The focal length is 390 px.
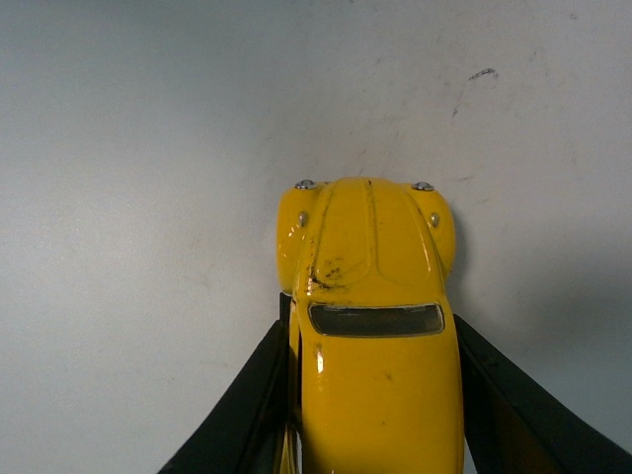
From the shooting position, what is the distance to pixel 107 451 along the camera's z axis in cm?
11.5

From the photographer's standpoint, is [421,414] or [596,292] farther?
[596,292]

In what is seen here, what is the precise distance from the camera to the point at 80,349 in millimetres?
117

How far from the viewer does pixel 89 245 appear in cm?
12.0

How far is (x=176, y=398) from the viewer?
0.116 m

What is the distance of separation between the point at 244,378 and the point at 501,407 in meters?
0.047

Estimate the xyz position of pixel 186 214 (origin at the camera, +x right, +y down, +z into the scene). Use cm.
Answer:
(-4.0, -0.8, 12.1)

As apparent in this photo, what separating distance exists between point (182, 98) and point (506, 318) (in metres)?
0.126

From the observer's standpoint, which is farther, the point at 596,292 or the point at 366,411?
the point at 596,292

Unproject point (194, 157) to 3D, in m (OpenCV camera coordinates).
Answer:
(-0.038, -0.026, 0.123)

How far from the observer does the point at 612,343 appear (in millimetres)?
126

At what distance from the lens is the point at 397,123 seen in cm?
12.9

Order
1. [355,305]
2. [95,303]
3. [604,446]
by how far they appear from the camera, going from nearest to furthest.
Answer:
[604,446] < [355,305] < [95,303]

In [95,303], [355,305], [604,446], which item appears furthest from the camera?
[95,303]

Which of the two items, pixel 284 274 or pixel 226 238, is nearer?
pixel 284 274

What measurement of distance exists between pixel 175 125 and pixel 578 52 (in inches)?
5.45

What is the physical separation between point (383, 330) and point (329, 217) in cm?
2.9

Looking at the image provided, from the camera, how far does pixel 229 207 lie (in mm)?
122

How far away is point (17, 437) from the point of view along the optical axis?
0.116m

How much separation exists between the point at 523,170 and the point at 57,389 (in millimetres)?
162

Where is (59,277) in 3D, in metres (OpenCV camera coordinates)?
(-0.078, 0.011, 0.119)

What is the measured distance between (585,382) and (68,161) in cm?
17.8

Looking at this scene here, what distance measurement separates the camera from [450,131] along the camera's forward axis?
0.425 ft
